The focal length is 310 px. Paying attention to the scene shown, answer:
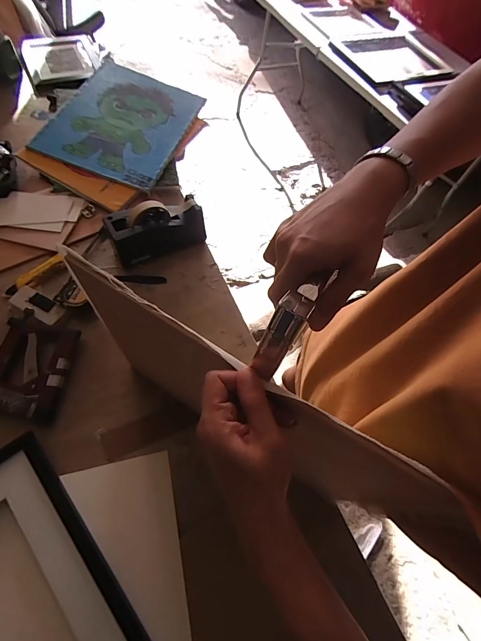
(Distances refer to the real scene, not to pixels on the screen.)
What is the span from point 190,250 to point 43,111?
70.4 cm

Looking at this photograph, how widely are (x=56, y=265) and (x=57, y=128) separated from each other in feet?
1.342

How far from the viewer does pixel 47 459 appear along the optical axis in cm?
48.8

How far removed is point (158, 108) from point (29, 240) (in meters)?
0.514

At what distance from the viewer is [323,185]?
2075 millimetres

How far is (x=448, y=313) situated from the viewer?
271 mm

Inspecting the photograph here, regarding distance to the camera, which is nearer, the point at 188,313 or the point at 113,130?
the point at 188,313

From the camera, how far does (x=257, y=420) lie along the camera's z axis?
246 millimetres

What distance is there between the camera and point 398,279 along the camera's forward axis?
0.343m

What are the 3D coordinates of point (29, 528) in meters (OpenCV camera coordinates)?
(-0.299, 0.295, 0.440)

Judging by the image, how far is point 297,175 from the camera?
204.2 centimetres

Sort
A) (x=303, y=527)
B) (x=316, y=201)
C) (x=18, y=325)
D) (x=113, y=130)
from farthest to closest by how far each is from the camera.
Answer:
(x=113, y=130), (x=18, y=325), (x=303, y=527), (x=316, y=201)

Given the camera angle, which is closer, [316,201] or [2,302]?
[316,201]

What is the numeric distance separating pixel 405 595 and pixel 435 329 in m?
1.283

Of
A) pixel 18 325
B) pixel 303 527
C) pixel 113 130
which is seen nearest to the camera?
pixel 303 527

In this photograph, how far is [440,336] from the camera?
0.278m

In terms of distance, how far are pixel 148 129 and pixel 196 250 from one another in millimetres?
398

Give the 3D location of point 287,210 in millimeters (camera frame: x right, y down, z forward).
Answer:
(290, -675, 1906)

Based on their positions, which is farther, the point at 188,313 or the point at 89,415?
the point at 188,313

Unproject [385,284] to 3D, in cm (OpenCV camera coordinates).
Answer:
(16.9, -4.2, 36.4)

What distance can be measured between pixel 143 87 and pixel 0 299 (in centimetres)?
72.5

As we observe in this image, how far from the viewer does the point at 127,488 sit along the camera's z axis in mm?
490

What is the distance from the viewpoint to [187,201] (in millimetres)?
665
